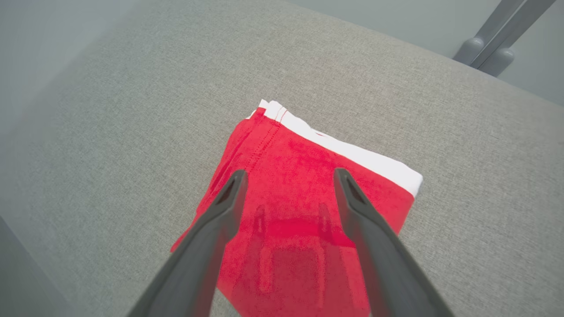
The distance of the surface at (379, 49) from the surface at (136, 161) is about 0.33m.
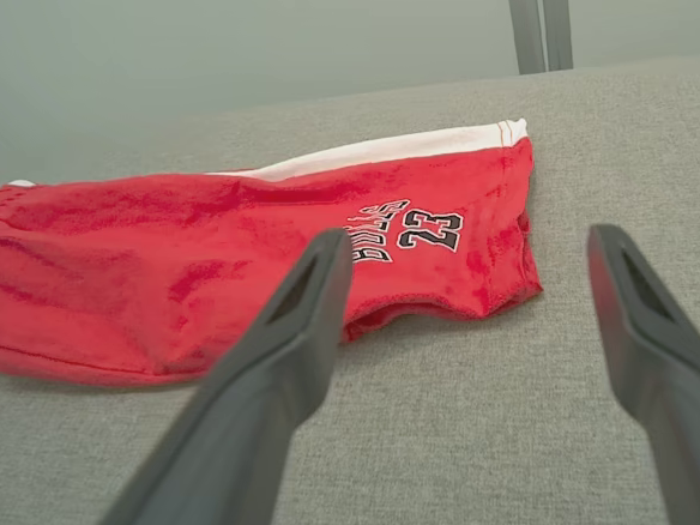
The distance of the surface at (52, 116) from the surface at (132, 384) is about 0.90m.
